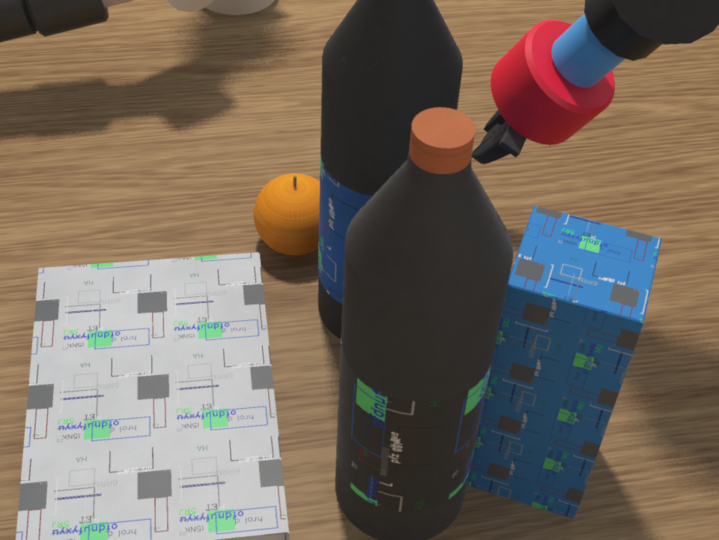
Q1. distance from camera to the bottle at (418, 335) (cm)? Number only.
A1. 55.5

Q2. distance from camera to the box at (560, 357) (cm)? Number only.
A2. 61.8

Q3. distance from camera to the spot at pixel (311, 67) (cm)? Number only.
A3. 105.4

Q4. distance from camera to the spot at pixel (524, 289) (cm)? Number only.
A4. 59.1

